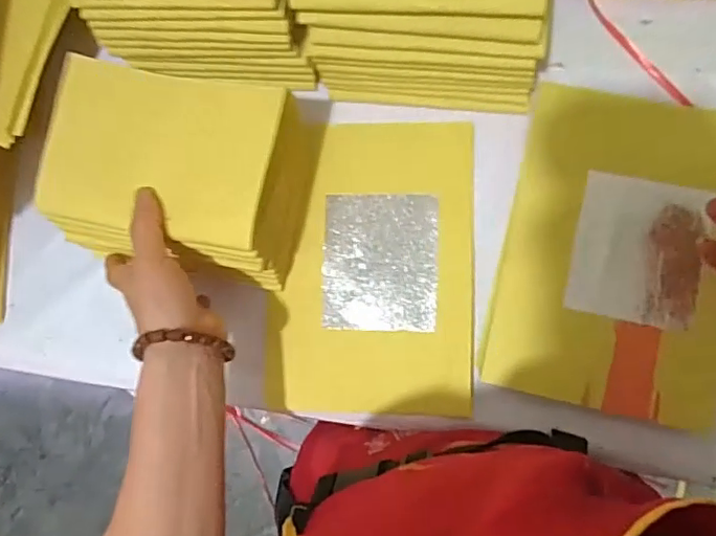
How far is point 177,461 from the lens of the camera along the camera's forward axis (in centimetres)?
33.1

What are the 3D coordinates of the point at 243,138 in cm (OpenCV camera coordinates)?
(-9.0, -10.1, 46.0)

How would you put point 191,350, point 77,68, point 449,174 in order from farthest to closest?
point 449,174 > point 77,68 > point 191,350

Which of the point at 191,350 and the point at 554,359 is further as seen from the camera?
the point at 554,359

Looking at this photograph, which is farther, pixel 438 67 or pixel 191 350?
pixel 438 67

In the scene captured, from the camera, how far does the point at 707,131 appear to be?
16.17 inches

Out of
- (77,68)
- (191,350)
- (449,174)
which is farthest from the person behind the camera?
(449,174)

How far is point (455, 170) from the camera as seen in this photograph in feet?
1.507

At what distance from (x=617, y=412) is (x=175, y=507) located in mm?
299

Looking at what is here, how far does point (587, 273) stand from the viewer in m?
0.422

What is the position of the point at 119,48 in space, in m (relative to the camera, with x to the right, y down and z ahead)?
(-0.192, -0.176, 0.472)

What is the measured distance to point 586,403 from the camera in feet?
1.361

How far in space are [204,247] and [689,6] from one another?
1.331 ft

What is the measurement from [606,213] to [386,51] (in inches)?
7.70

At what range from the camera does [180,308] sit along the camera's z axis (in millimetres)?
359

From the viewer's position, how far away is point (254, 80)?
1.561 feet

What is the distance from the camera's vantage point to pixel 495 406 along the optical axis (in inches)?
16.89

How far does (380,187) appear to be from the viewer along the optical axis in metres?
0.470

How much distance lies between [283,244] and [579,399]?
243mm

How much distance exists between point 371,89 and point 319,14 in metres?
0.091

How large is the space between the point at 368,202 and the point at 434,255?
67mm

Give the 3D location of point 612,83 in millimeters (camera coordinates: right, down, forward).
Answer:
(202, -146, 464)

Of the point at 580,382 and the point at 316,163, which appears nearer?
the point at 580,382
